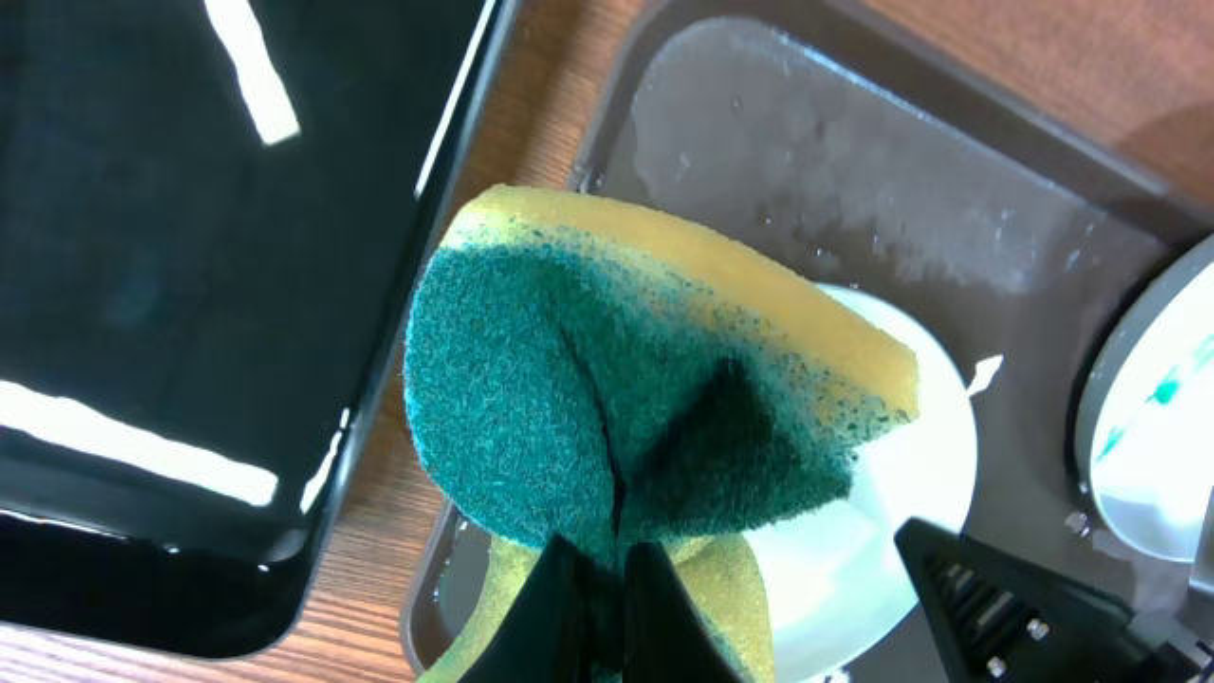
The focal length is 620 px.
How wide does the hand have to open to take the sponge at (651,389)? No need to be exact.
7 cm
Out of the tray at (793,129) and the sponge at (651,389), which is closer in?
The sponge
